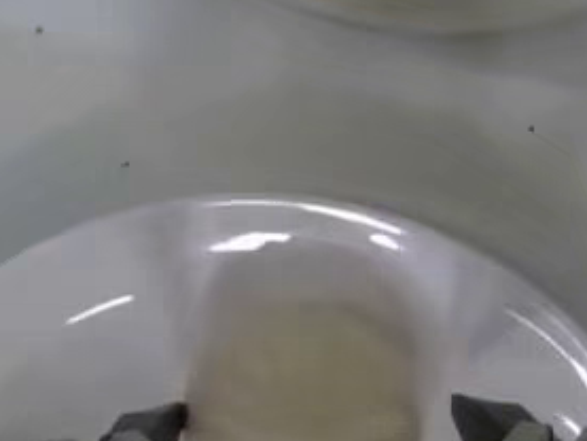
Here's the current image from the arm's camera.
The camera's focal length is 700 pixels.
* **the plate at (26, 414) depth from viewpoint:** 23.8cm
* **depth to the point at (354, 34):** 27.5cm
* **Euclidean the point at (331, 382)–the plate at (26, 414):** 10.7cm
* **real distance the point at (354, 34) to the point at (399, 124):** 3.9cm
